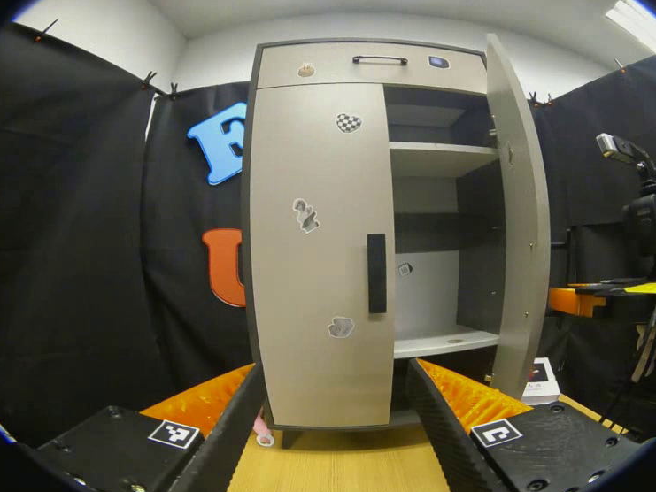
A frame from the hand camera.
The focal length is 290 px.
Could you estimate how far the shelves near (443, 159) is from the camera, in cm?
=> 54.3
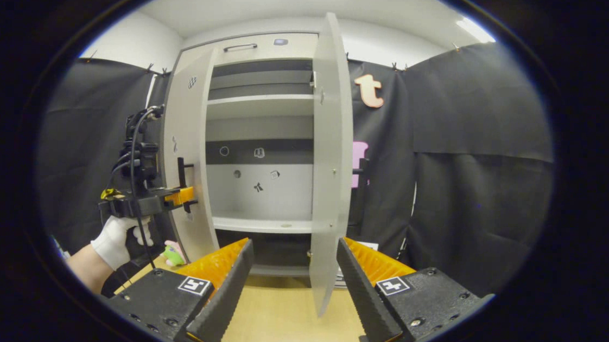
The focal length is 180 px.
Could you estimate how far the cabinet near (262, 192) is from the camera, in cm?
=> 84.7
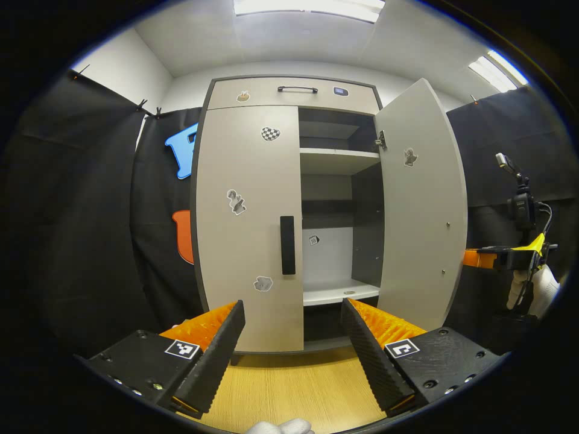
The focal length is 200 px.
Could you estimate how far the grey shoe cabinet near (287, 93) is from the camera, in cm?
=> 44.0
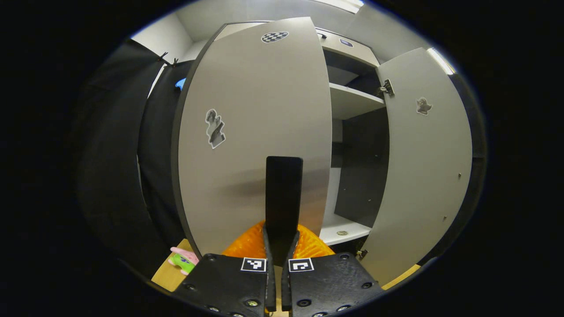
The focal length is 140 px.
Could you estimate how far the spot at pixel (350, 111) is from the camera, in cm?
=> 40.3
